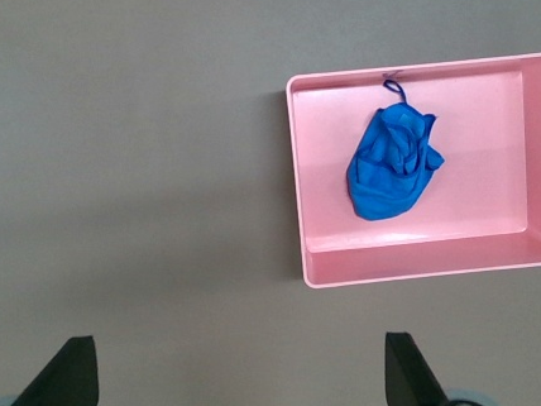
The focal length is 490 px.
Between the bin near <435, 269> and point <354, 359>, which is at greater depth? point <354, 359>
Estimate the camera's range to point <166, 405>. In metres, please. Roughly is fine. approximately 0.71 metres
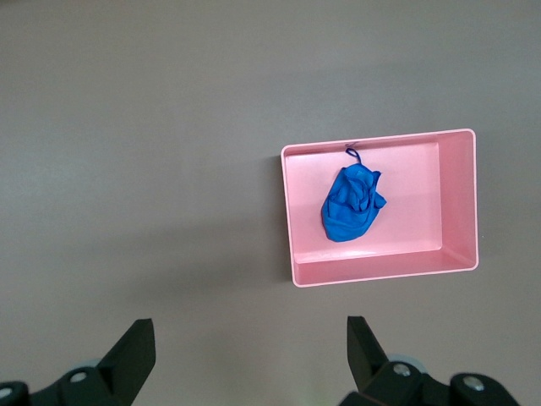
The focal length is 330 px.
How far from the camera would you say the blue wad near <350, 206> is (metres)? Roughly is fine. approximately 0.60 metres
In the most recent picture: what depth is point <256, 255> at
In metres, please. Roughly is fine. approximately 0.66 metres
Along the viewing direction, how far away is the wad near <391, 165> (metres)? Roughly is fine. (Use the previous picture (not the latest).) approximately 0.60 metres
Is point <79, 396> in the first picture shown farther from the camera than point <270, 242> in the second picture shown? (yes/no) no
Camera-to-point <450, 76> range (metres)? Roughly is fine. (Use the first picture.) approximately 0.62 metres
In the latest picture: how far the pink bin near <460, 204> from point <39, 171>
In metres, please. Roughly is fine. approximately 0.80 metres
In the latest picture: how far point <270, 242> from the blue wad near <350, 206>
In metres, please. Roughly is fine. approximately 0.17 metres
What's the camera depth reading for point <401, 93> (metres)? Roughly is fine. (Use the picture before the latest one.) approximately 0.62 metres
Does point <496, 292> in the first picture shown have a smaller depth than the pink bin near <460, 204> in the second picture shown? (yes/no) no
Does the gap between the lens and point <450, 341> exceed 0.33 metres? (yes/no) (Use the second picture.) yes
